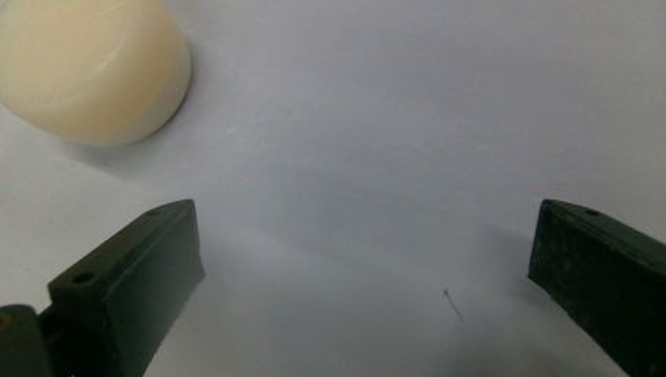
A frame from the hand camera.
Prompt: Guess how far pixel (409, 76) is from the lens.
(a) 0.129 meters
(b) 0.068 meters
Response: (a) 0.129 meters

Prompt: Can you measure pixel (625, 354) to pixel (537, 178)?
(a) 0.061 meters
(b) 0.036 meters
(c) 0.022 meters
(d) 0.013 meters
Response: (a) 0.061 meters

Prompt: Please tell me the depth of pixel (537, 178) as seen from the camera.
(a) 0.114 meters
(b) 0.196 meters
Response: (a) 0.114 meters

Prompt: How far back from the lens is pixel (128, 335)?
(a) 0.037 meters
(b) 0.166 meters
(c) 0.100 meters
(d) 0.061 meters
Response: (d) 0.061 meters

Prompt: Judge whether pixel (380, 165) lies more than 0.06 meters away from the camera.
(a) No
(b) Yes
Response: (b) Yes

Prompt: Pixel (347, 197) is further than pixel (625, 354) by how much?
(a) 0.150 meters
(b) 0.057 meters
(c) 0.092 meters
(d) 0.243 meters
Response: (b) 0.057 meters

Prompt: What's the length of the vector from pixel (409, 76) to pixel (347, 197)?
(a) 0.005 meters
(b) 0.011 meters
(c) 0.024 meters
(d) 0.052 meters
Response: (d) 0.052 meters

